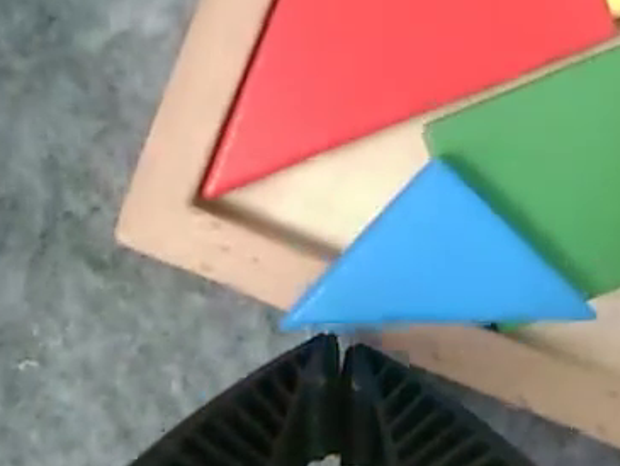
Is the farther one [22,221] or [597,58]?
[22,221]

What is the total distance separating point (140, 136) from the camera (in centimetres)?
13.0

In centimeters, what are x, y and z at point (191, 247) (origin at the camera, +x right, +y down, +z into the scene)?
(-1.9, 0.2, 12.4)

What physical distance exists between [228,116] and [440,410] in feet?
0.18

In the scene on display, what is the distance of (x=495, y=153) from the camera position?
0.383ft

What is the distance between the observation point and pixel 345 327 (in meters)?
0.12

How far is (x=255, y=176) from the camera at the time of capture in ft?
0.40

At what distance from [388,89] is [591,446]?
0.242 ft

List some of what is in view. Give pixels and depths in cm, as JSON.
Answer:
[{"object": "wooden tray", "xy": [174, 199], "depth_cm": 12.2}, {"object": "light-blue triangle", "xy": [437, 272], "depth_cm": 11.6}]

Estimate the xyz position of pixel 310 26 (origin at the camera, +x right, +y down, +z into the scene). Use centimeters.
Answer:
(0.0, -3.1, 11.6)

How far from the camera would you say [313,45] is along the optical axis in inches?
4.59

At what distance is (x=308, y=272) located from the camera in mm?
123

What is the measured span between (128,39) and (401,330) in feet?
0.21

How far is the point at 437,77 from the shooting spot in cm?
11.6

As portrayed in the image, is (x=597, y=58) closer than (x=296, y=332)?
Yes

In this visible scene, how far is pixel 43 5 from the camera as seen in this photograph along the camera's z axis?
12.8cm
